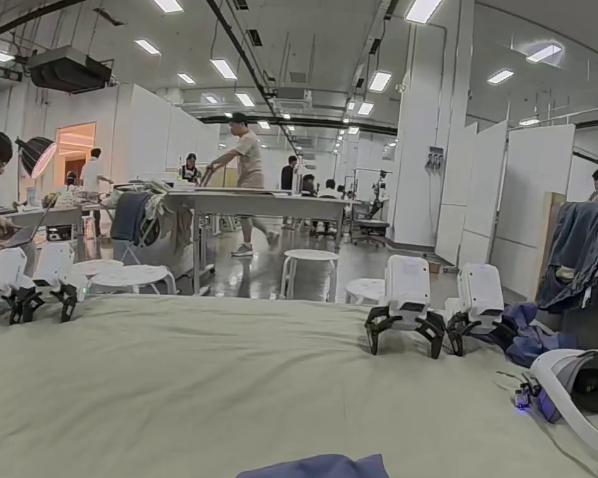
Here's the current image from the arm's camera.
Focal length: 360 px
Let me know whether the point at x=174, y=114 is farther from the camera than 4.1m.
Yes

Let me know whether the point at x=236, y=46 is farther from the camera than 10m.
No

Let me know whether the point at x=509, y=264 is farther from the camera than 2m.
Yes

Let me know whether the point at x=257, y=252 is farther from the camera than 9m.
No

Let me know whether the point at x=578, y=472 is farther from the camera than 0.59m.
No

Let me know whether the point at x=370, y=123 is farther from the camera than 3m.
Yes

